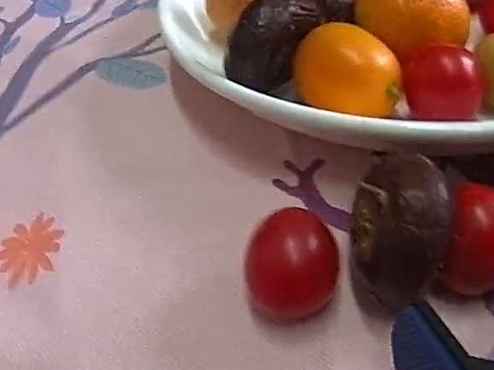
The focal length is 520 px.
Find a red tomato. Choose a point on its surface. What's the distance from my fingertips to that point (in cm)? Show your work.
Where the fingertips would meet: pixel (176, 297), depth ≈ 13.1 cm
Red tomato: pixel (292, 252), depth ≈ 13.9 cm
Ahead = object depth − fingertip depth = 13.9 − 13.1 = 0.8 cm
Right of the fingertips ≈ 3.1 cm
Down from the fingertips ≈ -1.0 cm
Straight-line distance = √(ahead² + right² + down²) = √(0.8² + 3.1² + (-1.0)²) = 3.4 cm
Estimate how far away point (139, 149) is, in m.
0.224
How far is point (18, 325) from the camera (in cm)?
17.7
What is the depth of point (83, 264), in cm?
18.8
